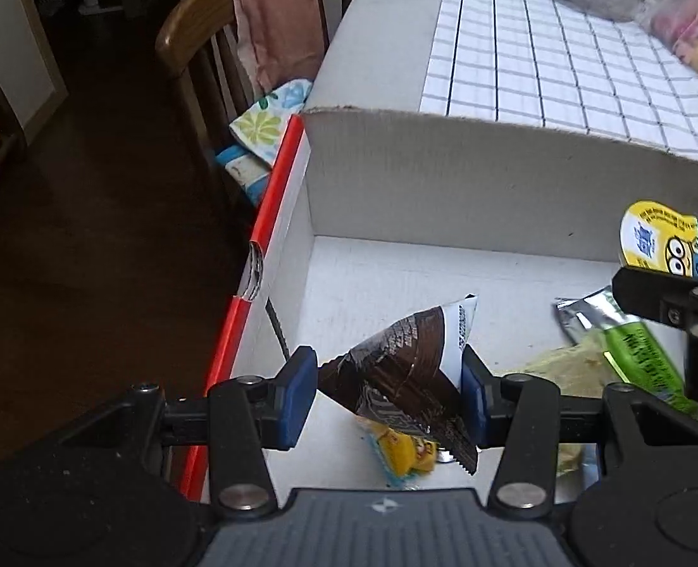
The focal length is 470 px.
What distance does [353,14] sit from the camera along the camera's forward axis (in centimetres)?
53.2

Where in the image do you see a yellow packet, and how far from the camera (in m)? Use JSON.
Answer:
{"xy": [408, 452], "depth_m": 0.207}

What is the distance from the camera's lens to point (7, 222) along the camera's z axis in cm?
129.7

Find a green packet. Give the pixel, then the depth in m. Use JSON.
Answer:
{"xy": [629, 354], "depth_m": 0.250}

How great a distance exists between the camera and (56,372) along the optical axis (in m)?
1.02

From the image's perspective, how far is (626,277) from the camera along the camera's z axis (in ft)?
0.49

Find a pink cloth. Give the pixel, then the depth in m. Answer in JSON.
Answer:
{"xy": [269, 6], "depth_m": 0.647}

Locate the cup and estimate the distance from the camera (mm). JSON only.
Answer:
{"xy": [674, 253], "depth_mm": 162}

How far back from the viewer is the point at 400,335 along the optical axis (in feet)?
0.41

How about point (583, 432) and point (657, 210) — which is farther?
point (657, 210)

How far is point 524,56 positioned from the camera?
474 millimetres

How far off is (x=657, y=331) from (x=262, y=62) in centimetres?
69.4

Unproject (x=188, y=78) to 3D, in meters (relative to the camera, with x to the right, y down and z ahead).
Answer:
(-0.222, -0.272, 0.572)

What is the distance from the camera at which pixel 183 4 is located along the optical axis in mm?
527

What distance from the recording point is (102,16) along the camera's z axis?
7.234ft

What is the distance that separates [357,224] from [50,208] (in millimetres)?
1436

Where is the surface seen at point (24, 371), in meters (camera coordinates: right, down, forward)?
(-0.854, 0.248, 1.015)

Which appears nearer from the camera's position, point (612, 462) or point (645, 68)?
point (612, 462)

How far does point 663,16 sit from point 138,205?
138.1 centimetres

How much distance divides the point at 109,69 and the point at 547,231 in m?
2.17

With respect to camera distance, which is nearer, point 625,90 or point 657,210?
point 657,210
